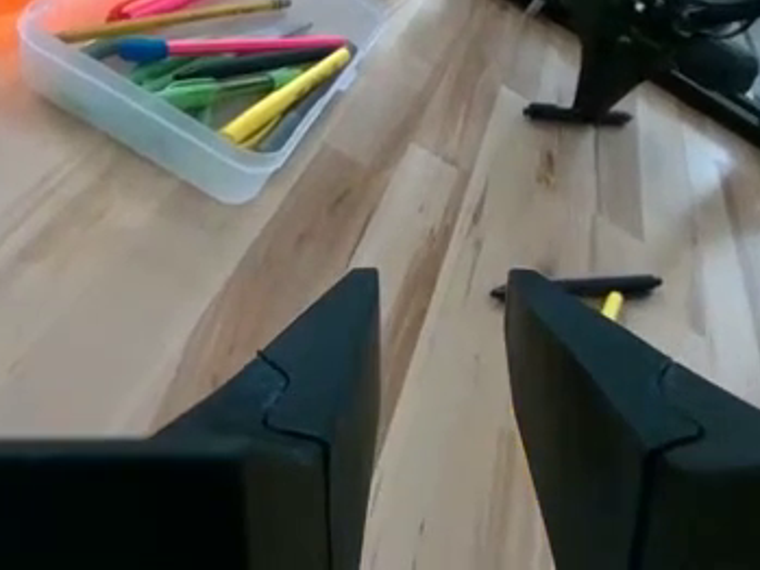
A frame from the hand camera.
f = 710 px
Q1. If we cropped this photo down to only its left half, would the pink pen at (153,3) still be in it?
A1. Yes

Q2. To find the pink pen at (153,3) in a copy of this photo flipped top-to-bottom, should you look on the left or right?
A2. Left

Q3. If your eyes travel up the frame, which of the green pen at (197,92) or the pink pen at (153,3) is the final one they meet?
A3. The pink pen

